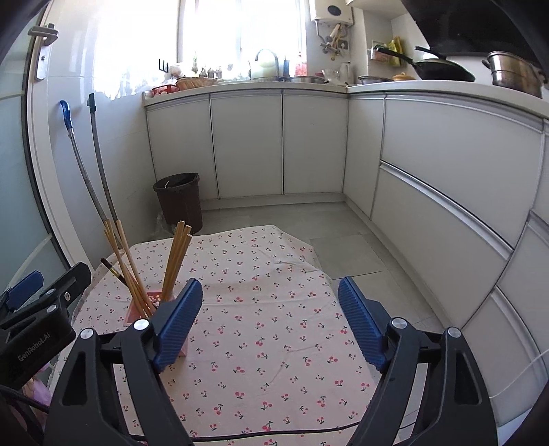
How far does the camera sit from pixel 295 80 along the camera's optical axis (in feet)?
3.684

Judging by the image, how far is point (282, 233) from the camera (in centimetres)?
62.1

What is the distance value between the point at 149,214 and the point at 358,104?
1325mm

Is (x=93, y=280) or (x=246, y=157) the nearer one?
(x=93, y=280)

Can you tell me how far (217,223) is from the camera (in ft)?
3.967

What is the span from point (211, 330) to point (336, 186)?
1.206 metres

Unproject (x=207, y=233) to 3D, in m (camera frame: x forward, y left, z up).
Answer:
(1.124, 0.346, -0.035)

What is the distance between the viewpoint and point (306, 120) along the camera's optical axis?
1.093 meters

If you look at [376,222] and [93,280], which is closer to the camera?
[93,280]

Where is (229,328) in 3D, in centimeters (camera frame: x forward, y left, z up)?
(35.0, 7.5, -18.5)

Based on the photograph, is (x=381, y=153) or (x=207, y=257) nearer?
(x=207, y=257)

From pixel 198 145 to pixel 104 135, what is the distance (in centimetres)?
56.9

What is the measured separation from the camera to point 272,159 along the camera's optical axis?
1.198 meters

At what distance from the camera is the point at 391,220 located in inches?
32.79

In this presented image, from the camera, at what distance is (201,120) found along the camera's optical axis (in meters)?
1.035

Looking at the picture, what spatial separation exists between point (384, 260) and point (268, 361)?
79.2cm

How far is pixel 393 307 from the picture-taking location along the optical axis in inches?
25.38
